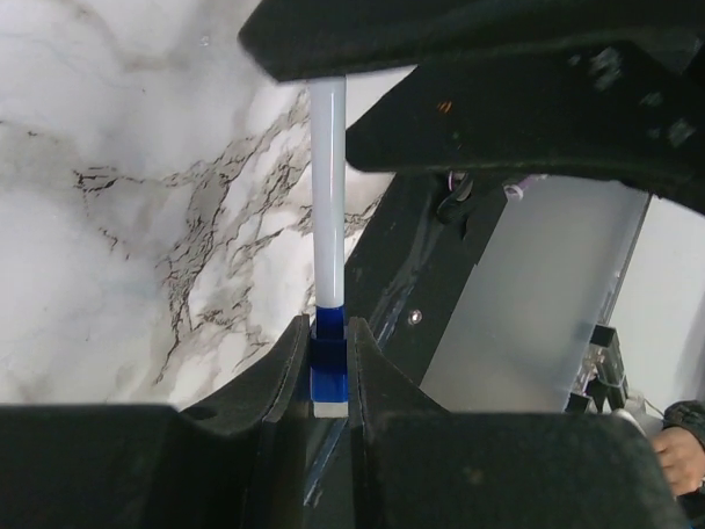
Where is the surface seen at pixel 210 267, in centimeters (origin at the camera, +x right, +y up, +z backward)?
(-5.9, -0.1, -18.8)

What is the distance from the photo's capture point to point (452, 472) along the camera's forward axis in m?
0.03

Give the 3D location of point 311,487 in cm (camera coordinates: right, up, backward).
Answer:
(-2.3, -12.7, -25.6)

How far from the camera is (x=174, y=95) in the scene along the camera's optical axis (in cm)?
16.5

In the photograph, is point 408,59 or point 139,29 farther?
point 139,29

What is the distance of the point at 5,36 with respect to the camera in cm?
12.7

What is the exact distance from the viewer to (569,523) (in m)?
0.03

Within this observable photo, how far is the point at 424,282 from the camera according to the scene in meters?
0.31

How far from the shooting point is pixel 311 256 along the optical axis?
0.23m

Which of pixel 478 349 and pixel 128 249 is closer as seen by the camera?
pixel 128 249

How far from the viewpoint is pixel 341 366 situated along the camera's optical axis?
0.14m

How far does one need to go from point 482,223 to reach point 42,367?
0.965 feet

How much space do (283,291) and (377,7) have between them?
0.16 metres

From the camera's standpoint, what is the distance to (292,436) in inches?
3.20

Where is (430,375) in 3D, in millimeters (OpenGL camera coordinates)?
(58, -82, -334)

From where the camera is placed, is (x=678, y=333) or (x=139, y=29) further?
(x=678, y=333)

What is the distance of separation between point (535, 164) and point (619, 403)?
0.82 metres

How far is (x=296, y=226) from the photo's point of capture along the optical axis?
21.8 cm

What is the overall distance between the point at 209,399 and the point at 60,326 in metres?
0.10

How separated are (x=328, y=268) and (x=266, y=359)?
40 millimetres

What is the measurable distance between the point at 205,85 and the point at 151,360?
108 millimetres

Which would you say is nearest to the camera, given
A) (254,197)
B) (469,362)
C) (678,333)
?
(254,197)

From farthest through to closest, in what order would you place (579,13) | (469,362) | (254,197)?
(469,362) → (254,197) → (579,13)
